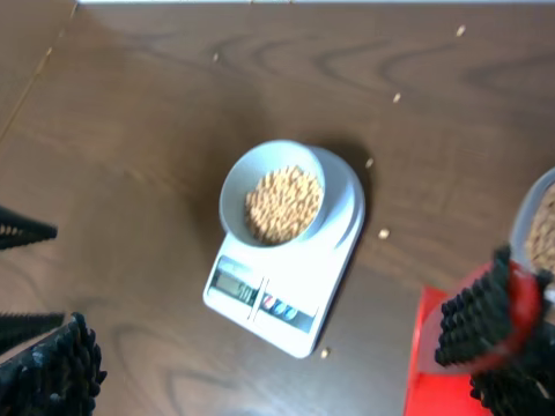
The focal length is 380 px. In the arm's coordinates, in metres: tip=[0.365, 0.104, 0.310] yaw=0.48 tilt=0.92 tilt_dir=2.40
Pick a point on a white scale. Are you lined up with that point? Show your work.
White scale: at (269, 288)
Where the gripper would land if lowered vertically: (404, 366)
Gap right in the image ≈ -0.132 m
Gap up in the image ≈ 0.081 m
Image right, in the arm's axes = (cos(yaw), sin(yaw)) = (cos(0.48), sin(0.48)) = (0.887, 0.462)
Image up, in the arm's axes = (-sin(yaw), cos(yaw)) = (-0.462, 0.887)
Move = gap right · image right + gap up · image up = -0.132 · (0.887, 0.462) + 0.081 · (-0.462, 0.887) = (-0.155, 0.011) m
Goal = tip + move = (0.365, 0.104) + (-0.155, 0.011) = (0.210, 0.115) m
Length of the move = √((-0.155)² + 0.011²) = 0.155 m
Lined up (within 0.02 m)? 0.155 ≥ 0.02, so no
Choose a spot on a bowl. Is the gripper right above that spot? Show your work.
Bowl: at (275, 155)
Where the gripper would land if lowered vertically: (404, 366)
Gap right in the image ≈ -0.101 m
Gap up in the image ≈ 0.216 m
Image right, in the arm's axes = (cos(yaw), sin(yaw)) = (cos(0.48), sin(0.48)) = (0.887, 0.462)
Image up, in the arm's axes = (-sin(yaw), cos(yaw)) = (-0.462, 0.887)
Move = gap right · image right + gap up · image up = -0.101 · (0.887, 0.462) + 0.216 · (-0.462, 0.887) = (-0.189, 0.145) m
Goal = tip + move = (0.365, 0.104) + (-0.189, 0.145) = (0.176, 0.249) m
Length of the move = √((-0.189)² + 0.145²) = 0.238 m
Lined up (within 0.02 m)? 0.238 ≥ 0.02, so no
